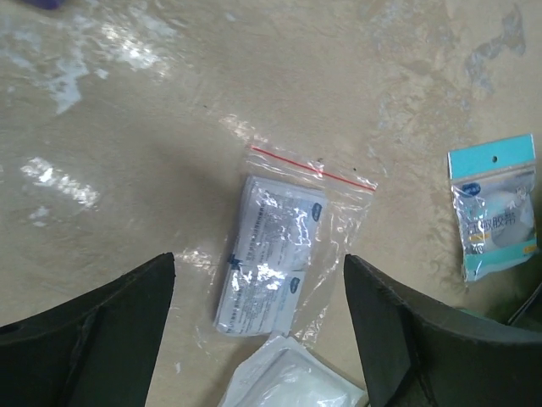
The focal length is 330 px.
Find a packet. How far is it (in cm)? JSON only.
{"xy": [492, 174], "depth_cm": 24.2}
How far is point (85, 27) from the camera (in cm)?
15.3
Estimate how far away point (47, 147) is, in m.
0.160
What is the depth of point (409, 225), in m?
0.235
